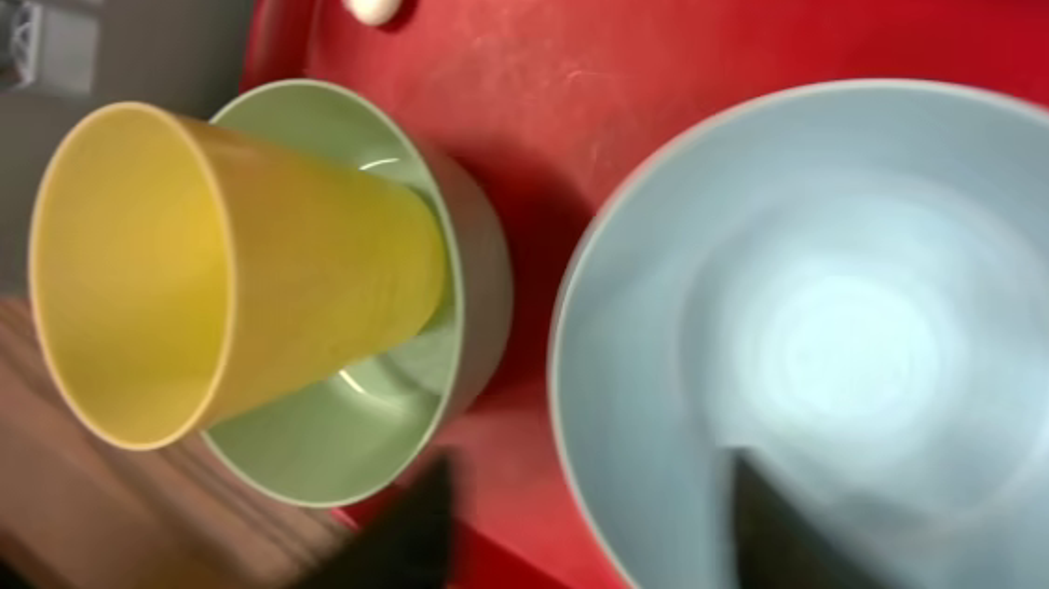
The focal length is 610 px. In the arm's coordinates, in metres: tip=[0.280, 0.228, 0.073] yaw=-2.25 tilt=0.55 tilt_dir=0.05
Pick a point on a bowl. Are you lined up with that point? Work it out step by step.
Bowl: at (876, 293)
Spot straight below the gripper: (695, 374)
Offset right in the picture ~ 0.045 m
Offset up in the picture ~ 0.024 m
Picture right, in the arm's axes = (cos(yaw), sin(yaw)) = (cos(-2.25), sin(-2.25)) = (-0.628, -0.778)
Picture up, in the arm's axes = (-sin(yaw), cos(yaw)) = (0.778, -0.628)
Move = offset right * picture right + offset up * picture up = 0.045 * (-0.628, -0.778) + 0.024 * (0.778, -0.628) = (-0.010, -0.050) m
Goal = tip + move = (0.280, 0.228) + (-0.010, -0.050) = (0.270, 0.178) m
Distance to move = sqrt((-0.010)**2 + (-0.050)**2) = 0.051 m
Lined up (within 0.02 m)? 0.051 >= 0.02, so no
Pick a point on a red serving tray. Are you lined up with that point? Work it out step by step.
Red serving tray: at (544, 68)
Spot straight below the gripper: (695, 374)
Offset right in the picture ~ -0.049 m
Offset up in the picture ~ 0.089 m
Picture right, in the arm's axes = (cos(yaw), sin(yaw)) = (cos(-2.25), sin(-2.25)) = (-0.628, -0.778)
Picture up, in the arm's axes = (-sin(yaw), cos(yaw)) = (0.778, -0.628)
Move = offset right * picture right + offset up * picture up = -0.049 * (-0.628, -0.778) + 0.089 * (0.778, -0.628) = (0.100, -0.018) m
Goal = tip + move = (0.280, 0.228) + (0.100, -0.018) = (0.380, 0.210) m
Distance to move = sqrt(0.100**2 + (-0.018)**2) = 0.102 m
Lined up (within 0.02 m)? 0.102 >= 0.02, so no
